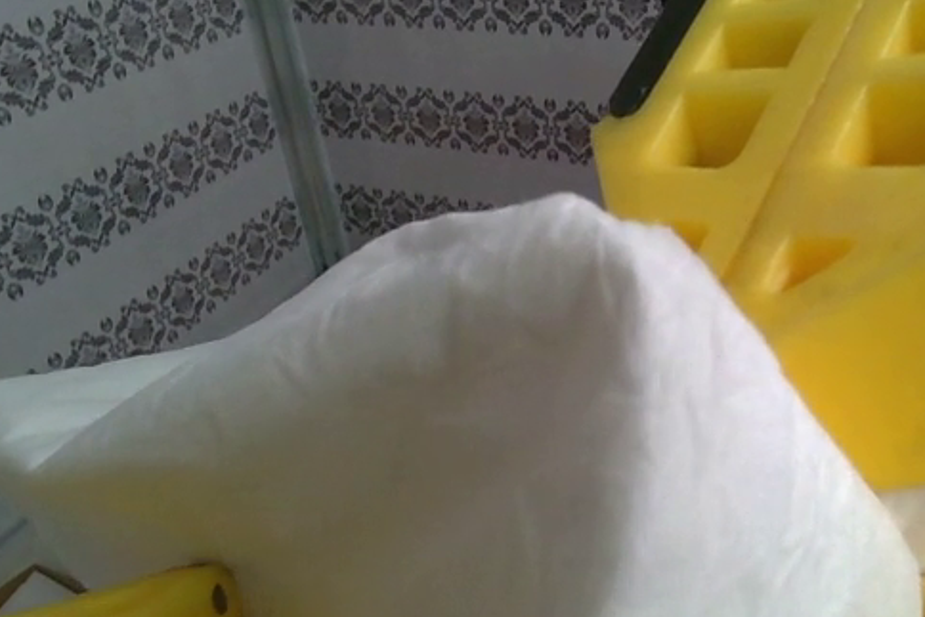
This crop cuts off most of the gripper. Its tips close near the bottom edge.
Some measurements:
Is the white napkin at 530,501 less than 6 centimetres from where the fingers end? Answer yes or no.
Yes.

